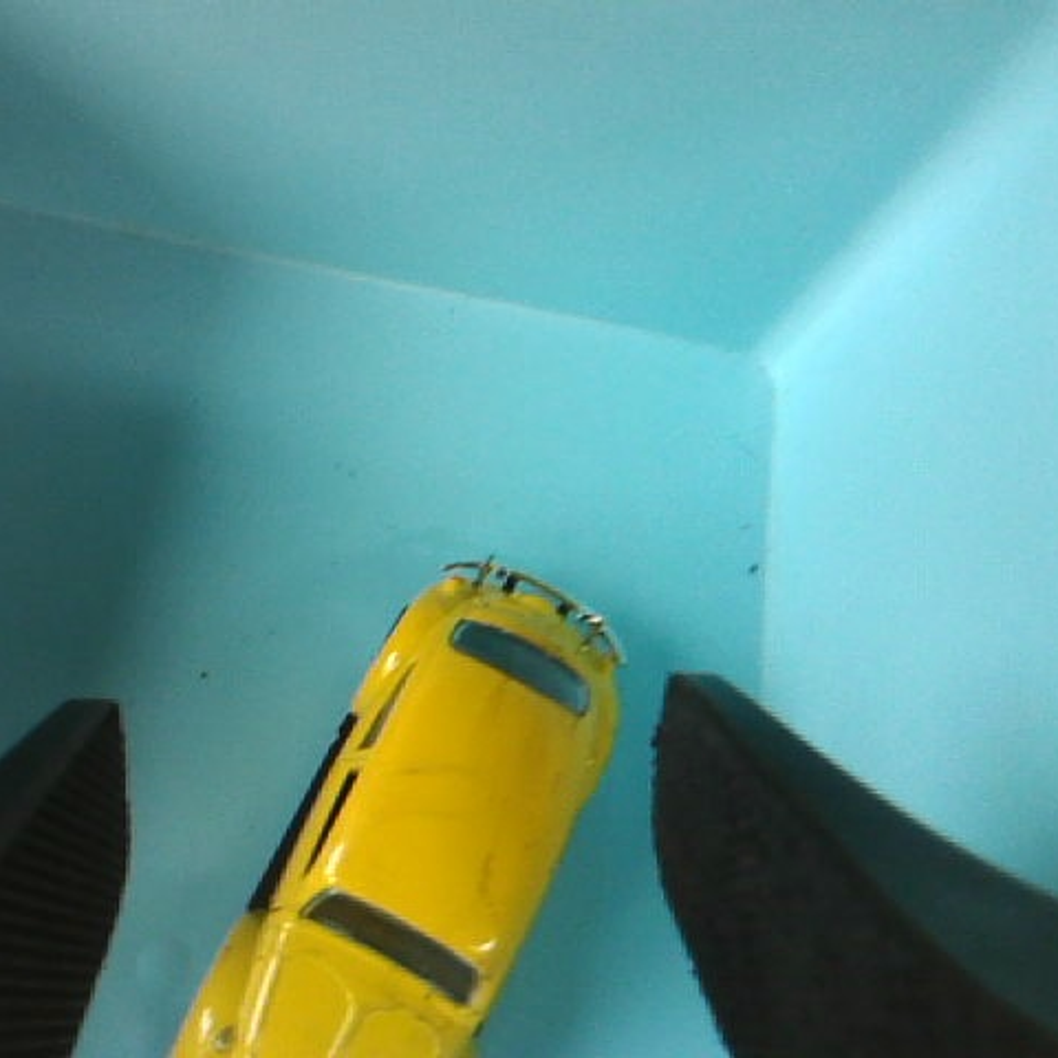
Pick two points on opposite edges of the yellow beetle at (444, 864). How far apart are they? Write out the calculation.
Real span ≈ 4.3 cm
Edges: (312, 795), (536, 913)
Span in pixels = √((536 − 312)² + (913 − 795)²) = 253 px
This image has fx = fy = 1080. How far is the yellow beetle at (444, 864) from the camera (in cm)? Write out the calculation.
Distance = focal length × real span / span in pixels = 1080 × 4.3 / 253 = 18.4 cm
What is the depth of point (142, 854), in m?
0.204
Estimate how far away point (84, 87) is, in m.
0.209
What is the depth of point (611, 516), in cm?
24.0
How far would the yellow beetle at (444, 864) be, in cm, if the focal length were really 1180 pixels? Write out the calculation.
Distance = focal length × real span / span in pixels = 1180 × 4.3 / 253 = 20.1 cm
